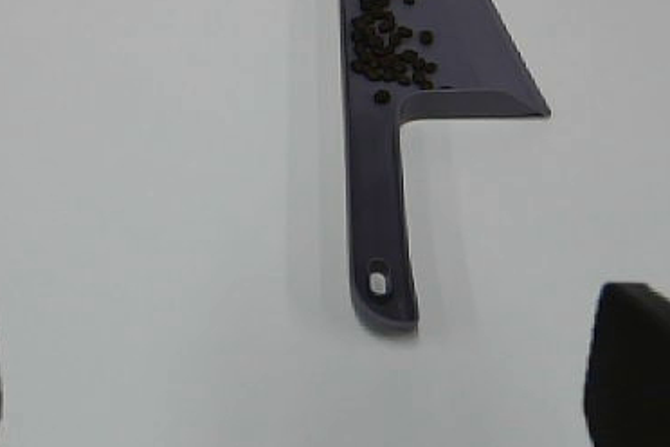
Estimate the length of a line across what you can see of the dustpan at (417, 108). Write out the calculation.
True size ≈ 11.5 cm
Opposite edges: (344, 112), (546, 103)
Size in the image = √((546 - 344)² + (112 - 103)²) = 202 px
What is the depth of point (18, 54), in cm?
53.5
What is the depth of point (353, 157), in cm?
47.5
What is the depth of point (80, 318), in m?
0.42
